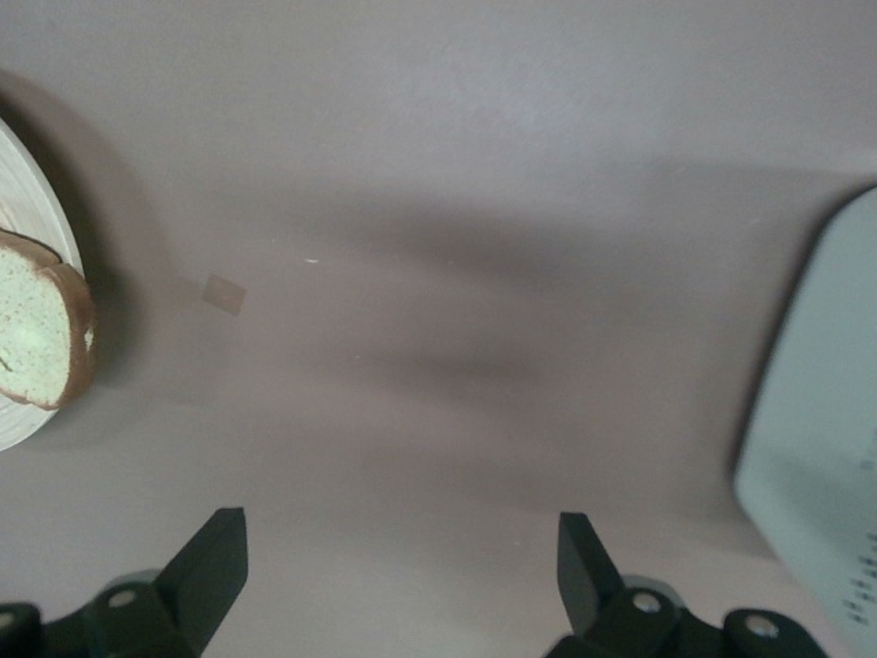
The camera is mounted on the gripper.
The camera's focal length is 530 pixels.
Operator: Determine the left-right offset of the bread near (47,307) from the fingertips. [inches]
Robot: 9.5 in left
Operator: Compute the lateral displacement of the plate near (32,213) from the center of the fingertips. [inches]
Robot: 10.3 in left
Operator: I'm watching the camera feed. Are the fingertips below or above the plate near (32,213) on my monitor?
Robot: Below
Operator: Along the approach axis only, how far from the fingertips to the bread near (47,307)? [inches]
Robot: About 7.2 in
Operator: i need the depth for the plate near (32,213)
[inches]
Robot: About 13.9 in
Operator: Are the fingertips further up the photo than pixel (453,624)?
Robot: Yes
